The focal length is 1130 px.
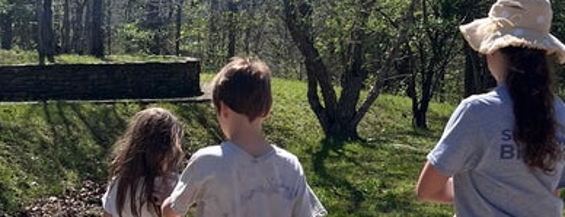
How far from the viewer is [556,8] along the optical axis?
20768 millimetres

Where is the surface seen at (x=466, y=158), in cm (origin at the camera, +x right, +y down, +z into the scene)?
(57, 15, 350)

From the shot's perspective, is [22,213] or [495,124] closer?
[495,124]

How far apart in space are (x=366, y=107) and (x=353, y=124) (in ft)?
1.33

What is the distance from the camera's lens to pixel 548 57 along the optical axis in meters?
3.62

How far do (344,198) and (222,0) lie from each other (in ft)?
31.5

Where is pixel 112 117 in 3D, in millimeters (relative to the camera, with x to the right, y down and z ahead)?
(-3044, 157, 20144)

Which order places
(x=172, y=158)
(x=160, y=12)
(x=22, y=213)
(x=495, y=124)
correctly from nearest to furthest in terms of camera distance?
(x=495, y=124) → (x=172, y=158) → (x=22, y=213) → (x=160, y=12)

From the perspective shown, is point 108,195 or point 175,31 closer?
point 108,195

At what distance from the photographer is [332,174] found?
14.7m

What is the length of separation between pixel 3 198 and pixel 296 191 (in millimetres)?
11966

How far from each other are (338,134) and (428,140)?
2.30 meters

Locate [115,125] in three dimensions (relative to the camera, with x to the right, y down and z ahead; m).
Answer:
(-2.92, 0.31, 19.70)

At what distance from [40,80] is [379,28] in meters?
6.96

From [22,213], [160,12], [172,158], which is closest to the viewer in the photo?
[172,158]

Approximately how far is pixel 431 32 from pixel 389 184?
9.11 metres

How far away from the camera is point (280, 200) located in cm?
385

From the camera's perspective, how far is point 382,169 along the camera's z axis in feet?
50.1

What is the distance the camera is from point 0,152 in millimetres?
16661

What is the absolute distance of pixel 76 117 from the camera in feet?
64.0

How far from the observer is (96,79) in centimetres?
2239

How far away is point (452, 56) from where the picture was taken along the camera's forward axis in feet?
82.1

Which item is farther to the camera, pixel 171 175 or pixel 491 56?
pixel 171 175
